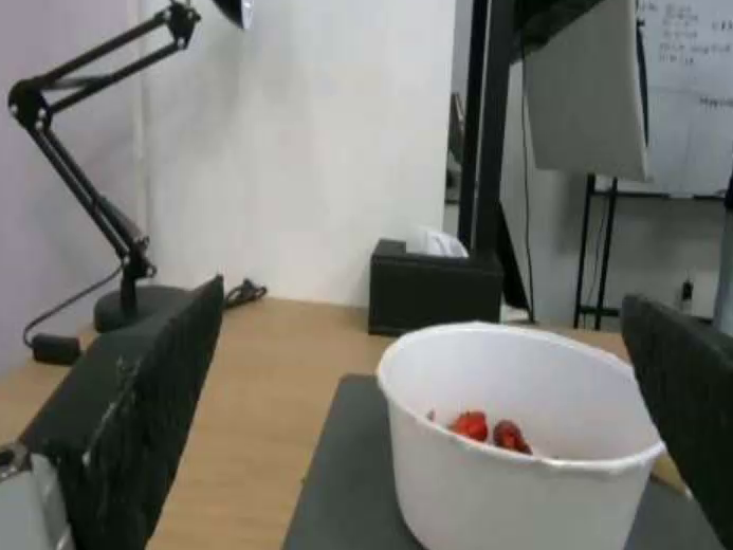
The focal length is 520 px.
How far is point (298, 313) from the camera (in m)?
0.873
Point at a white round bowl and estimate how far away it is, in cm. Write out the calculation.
Pixel: (530, 526)
Opposite edges: (390, 414), (639, 501)
Apparent size = √((639 - 390)² + (501 - 414)²) = 264 px
Physical size ≈ 18.4 cm
Depth = focal length × physical size / apparent size = 520 × 18.4 / 264 = 36.2 cm
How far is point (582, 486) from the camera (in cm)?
33.2
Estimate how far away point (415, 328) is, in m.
0.792
